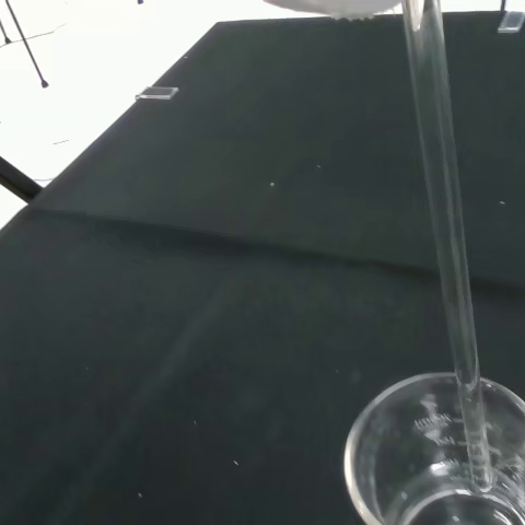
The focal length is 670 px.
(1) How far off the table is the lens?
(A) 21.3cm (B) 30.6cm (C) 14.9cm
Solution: B
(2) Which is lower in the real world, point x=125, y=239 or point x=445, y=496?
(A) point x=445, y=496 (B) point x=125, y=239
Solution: B
